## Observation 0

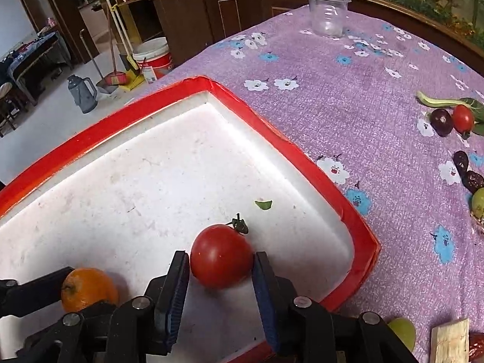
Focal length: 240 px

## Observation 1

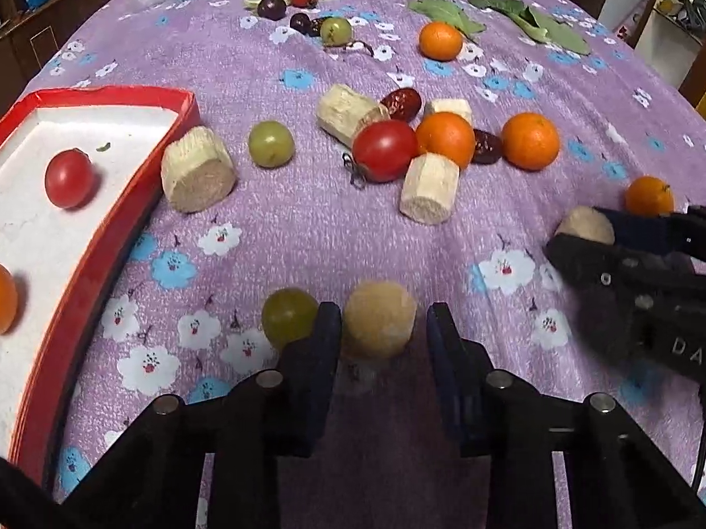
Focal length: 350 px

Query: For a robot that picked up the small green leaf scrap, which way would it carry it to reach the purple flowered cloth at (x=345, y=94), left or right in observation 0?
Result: right
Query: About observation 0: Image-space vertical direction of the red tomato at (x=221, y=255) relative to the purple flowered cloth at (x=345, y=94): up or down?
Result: down
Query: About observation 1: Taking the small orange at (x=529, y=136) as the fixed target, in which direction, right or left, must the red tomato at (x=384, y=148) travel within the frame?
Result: right
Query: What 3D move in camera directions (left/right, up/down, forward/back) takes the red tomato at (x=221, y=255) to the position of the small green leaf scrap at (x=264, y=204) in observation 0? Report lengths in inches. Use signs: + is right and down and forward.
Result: 1.1, -0.9, 1.8
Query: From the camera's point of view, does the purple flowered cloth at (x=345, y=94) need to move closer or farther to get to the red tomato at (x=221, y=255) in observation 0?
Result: closer
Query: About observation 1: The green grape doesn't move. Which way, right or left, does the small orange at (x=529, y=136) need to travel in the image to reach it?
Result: left
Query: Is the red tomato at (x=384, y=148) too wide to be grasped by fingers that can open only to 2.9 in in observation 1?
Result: Nope.
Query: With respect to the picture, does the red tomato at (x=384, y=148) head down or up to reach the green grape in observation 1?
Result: down
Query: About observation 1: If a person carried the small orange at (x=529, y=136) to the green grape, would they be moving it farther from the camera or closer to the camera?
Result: closer
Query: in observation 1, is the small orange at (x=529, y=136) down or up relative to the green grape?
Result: up
